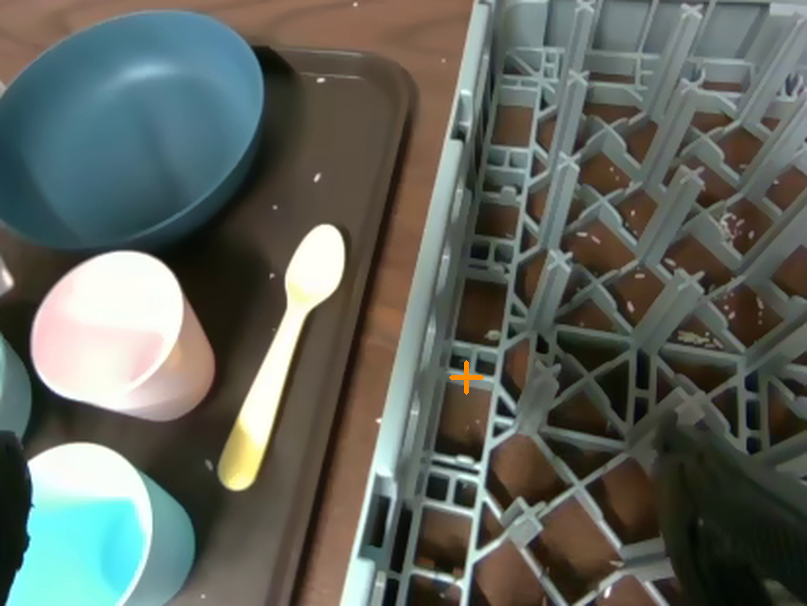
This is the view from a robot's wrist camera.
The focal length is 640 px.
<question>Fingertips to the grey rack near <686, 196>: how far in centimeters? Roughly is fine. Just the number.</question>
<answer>29</answer>
